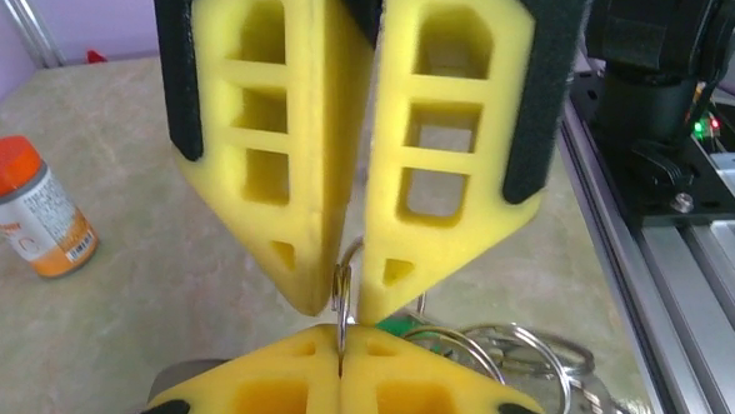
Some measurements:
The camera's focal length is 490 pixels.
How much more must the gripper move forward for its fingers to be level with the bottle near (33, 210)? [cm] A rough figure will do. 22
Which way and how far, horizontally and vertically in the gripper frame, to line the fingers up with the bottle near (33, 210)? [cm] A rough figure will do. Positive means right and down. -23, 13
